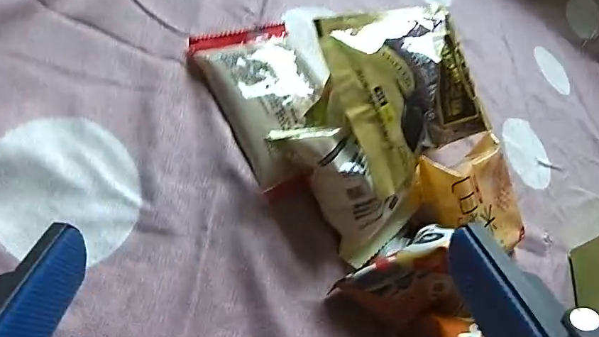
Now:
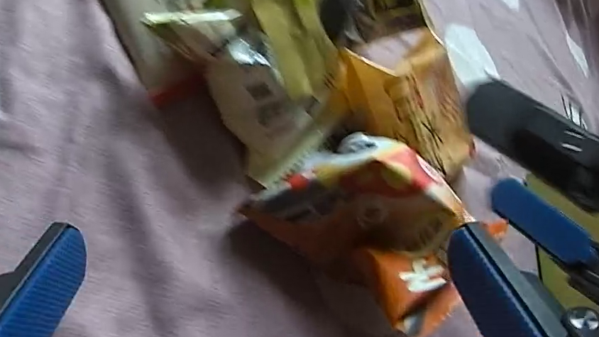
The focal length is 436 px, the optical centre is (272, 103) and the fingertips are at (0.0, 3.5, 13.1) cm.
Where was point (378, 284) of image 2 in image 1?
out of view
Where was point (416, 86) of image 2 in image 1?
[477, 184]
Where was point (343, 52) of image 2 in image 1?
[420, 158]
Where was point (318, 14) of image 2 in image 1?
[400, 128]
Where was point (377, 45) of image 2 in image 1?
[446, 146]
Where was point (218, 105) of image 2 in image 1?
[319, 202]
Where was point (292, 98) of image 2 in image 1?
[380, 198]
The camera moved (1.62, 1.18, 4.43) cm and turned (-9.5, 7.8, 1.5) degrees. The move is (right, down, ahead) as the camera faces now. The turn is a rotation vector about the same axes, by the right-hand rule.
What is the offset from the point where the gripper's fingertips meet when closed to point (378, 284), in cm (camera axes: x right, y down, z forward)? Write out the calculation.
Same point in image 1: out of view, so can't triangulate
Depth by eye ~ 13.6 cm
Right of the camera ~ 3.6 cm
Down from the camera ~ 6.2 cm
From the fingertips = (right, down, depth) - fingertips = (3.6, 6.2, 13.6) - (0.0, 3.5, 13.1) = (3.6, 2.7, 0.5) cm
Would closing now pinch that exact spot? no
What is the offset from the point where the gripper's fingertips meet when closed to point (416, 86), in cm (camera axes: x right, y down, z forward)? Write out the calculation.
Same point in image 1: (477, 184)
Lens distortion: too large to triangulate
Depth by eye ~ 19.4 cm
Right of the camera ~ 6.7 cm
Down from the camera ~ -0.8 cm
From the fingertips = (right, down, depth) - fingertips = (6.7, -0.8, 19.4) - (0.0, 3.5, 13.1) = (6.7, -4.3, 6.3) cm
Would closing now pinch that exact spot? no
